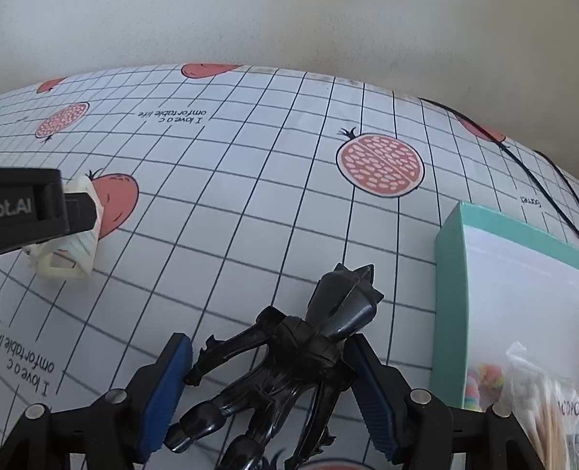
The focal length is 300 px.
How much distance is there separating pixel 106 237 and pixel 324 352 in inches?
5.39

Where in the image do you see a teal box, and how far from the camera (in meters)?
(446, 296), 0.125 meters

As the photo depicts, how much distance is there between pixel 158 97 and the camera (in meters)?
0.243

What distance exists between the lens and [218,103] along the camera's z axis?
232 millimetres

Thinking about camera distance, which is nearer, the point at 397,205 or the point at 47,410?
the point at 47,410

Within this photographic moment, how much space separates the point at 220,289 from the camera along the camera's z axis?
0.136 meters

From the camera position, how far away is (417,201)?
0.578ft

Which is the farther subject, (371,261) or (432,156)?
(432,156)

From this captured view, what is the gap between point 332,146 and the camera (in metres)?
0.201

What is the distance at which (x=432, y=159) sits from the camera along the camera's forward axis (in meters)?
0.203

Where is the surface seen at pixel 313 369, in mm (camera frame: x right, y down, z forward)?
(9, 46, 94)

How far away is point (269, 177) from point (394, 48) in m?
0.257

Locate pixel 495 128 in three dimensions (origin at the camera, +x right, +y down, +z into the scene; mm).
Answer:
(280, -149, 310)

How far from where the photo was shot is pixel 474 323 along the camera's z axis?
0.416 ft

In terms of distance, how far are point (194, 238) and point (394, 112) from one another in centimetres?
20.1

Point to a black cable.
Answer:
(545, 191)

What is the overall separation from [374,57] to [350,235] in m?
0.271

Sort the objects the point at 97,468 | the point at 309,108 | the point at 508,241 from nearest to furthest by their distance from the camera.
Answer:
the point at 97,468, the point at 508,241, the point at 309,108

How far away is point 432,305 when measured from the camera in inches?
5.35
